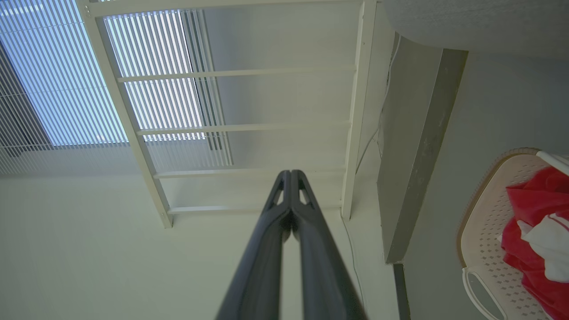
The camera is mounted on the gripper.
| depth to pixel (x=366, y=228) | 99.6 cm |
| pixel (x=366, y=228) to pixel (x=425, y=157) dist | 44.8 cm |
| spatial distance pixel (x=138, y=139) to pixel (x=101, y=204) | 53.2 cm |
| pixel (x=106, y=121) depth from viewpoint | 108.1 cm |
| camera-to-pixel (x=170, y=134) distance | 83.9 cm |
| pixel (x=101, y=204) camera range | 105.8 cm |
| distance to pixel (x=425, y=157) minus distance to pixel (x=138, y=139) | -11.4 cm |
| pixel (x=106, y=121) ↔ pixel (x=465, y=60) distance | 148.8 cm |
